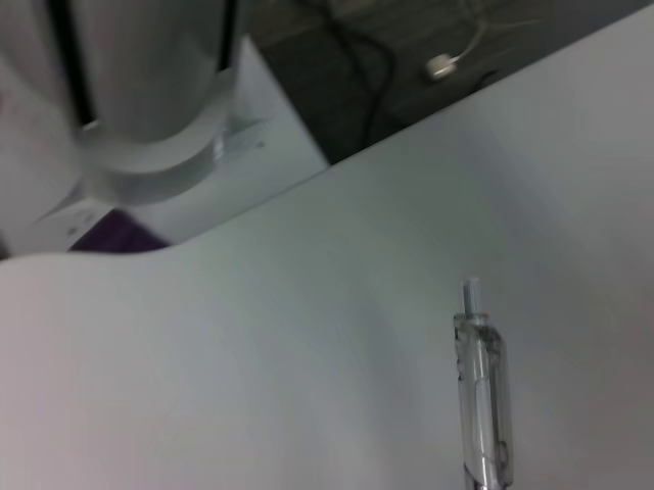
Relative to the camera, pixel [61, 285] sits at a depth of 0.233 m.
The image puts pixel [349, 183] at a depth of 0.275 m.
Along the camera's viewing axis, pixel [161, 341] is 0.235 m out.
How much farther pixel [12, 62] is than pixel [218, 358] from the camera: 0.481 m.
